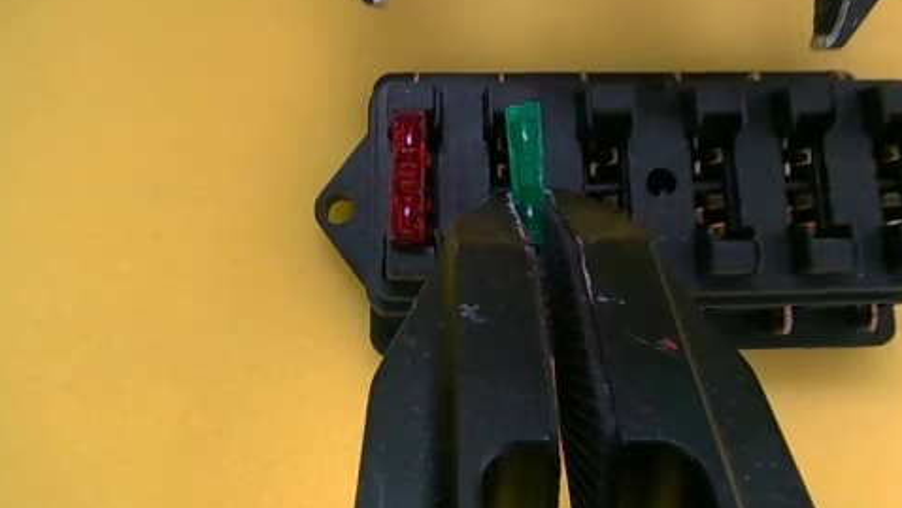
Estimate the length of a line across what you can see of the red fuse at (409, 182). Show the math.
True size ≈ 2.1 cm
Edges: (409, 112), (409, 244)
Size in pixels = 244 - 112 = 132 px
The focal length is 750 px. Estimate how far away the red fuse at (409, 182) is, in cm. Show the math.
Depth = focal length * true size / size in pixels = 750 * 2.1 / 132 = 11.9 cm
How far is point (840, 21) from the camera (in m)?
0.115
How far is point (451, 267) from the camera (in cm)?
7.3
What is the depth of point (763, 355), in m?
0.137
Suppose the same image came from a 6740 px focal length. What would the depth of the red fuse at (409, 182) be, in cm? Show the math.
Depth = focal length * true size / size in pixels = 6740 * 2.1 / 132 = 107.2 cm
